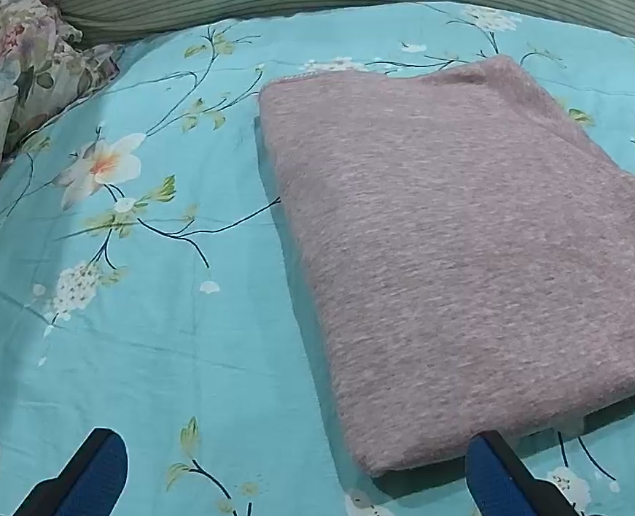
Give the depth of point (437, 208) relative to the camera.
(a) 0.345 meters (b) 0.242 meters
(b) 0.242 meters
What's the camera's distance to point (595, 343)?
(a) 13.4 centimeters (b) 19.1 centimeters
(b) 19.1 centimeters
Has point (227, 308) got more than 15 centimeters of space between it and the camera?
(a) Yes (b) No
(a) Yes
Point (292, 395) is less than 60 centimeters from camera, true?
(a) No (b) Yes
(b) Yes
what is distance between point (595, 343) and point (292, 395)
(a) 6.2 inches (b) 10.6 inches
(a) 6.2 inches
